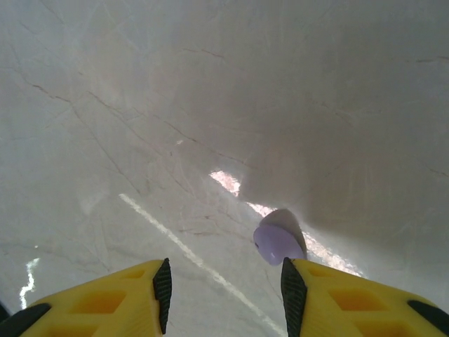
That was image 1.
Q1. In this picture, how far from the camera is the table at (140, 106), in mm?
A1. From where the picture was taken, the table at (140, 106) is about 123 millimetres away.

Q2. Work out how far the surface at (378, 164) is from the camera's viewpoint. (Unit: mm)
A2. The surface at (378, 164) has a depth from the camera of 90 millimetres.

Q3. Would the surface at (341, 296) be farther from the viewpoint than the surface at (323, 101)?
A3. No

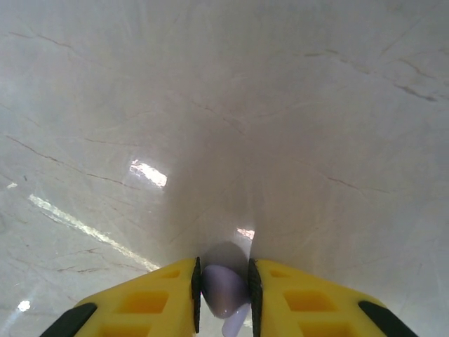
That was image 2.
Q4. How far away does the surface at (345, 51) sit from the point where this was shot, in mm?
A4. Along the camera's viewing axis, the surface at (345, 51) is 63 millimetres out.

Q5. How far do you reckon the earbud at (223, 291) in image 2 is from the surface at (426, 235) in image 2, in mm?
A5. The segment joining the earbud at (223, 291) in image 2 and the surface at (426, 235) in image 2 has a length of 62 millimetres.

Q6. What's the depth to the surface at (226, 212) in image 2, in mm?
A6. The estimated depth of the surface at (226, 212) in image 2 from the camera is 84 millimetres.

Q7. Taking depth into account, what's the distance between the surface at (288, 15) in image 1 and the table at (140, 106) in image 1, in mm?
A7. From the surface at (288, 15) in image 1 to the table at (140, 106) in image 1 it is 71 millimetres.

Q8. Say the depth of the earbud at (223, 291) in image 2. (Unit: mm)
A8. The earbud at (223, 291) in image 2 sits 88 millimetres from the camera.

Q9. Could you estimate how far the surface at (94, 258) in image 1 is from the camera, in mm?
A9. The range from the camera to the surface at (94, 258) in image 1 is 175 millimetres.

